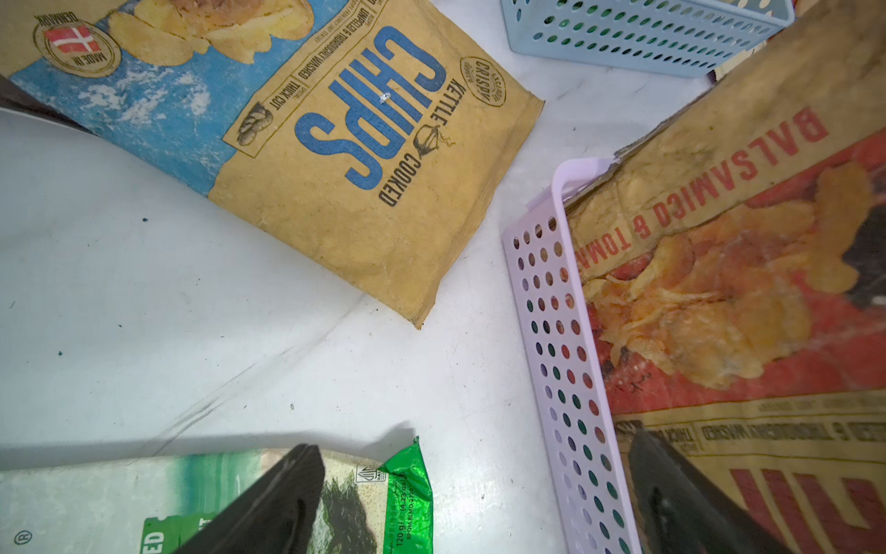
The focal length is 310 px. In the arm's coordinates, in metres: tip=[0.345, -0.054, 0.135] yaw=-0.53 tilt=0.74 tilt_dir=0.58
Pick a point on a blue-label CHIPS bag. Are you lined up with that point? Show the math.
Blue-label CHIPS bag: pixel (339, 118)
Where the gripper would land, going straight down: (390, 392)
Error right in the picture ~ -0.041 m
Error up in the picture ~ 0.158 m
Picture right, in the arm's axes = (cos(yaw), sin(yaw)) = (cos(-0.53), sin(-0.53)) = (0.863, -0.506)
Picture up, in the arm's axes = (-sin(yaw), cos(yaw)) = (0.506, 0.863)
Move = error right * picture right + error up * picture up = -0.041 * (0.863, -0.506) + 0.158 * (0.506, 0.863) = (0.045, 0.157) m
Target = tip + move = (0.345, -0.054) + (0.045, 0.157) = (0.390, 0.103) m
Length of the move = sqrt(0.045**2 + 0.157**2) = 0.163 m
Lined up (within 0.02 m)? 0.163 >= 0.02, so no
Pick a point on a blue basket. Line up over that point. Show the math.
Blue basket: pixel (675, 37)
Where the gripper would land, going straight down: (390, 392)
Error right in the picture ~ 0.240 m
Error up in the picture ~ 0.287 m
Picture right, in the arm's axes = (cos(yaw), sin(yaw)) = (cos(-0.53), sin(-0.53)) = (0.863, -0.506)
Picture up, in the arm's axes = (-sin(yaw), cos(yaw)) = (0.506, 0.863)
Move = error right * picture right + error up * picture up = 0.240 * (0.863, -0.506) + 0.287 * (0.506, 0.863) = (0.352, 0.126) m
Target = tip + move = (0.345, -0.054) + (0.352, 0.126) = (0.697, 0.072) m
Length of the move = sqrt(0.352**2 + 0.126**2) = 0.374 m
Lined up before moving (within 0.02 m)? 0.374 >= 0.02, so no
